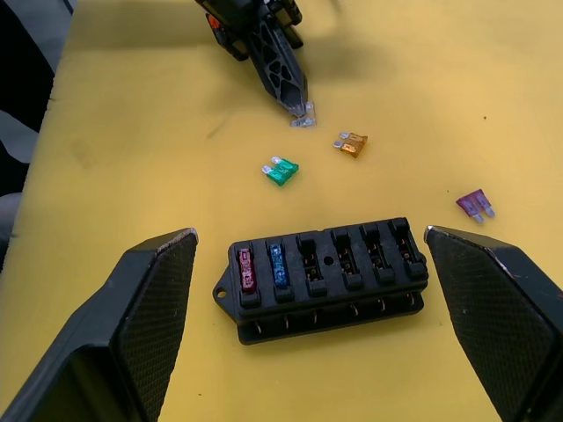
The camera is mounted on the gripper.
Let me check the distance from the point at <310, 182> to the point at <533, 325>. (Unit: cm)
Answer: 16.5 centimeters
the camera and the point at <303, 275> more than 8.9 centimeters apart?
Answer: Yep
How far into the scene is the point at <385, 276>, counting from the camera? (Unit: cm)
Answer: 15.6 centimeters
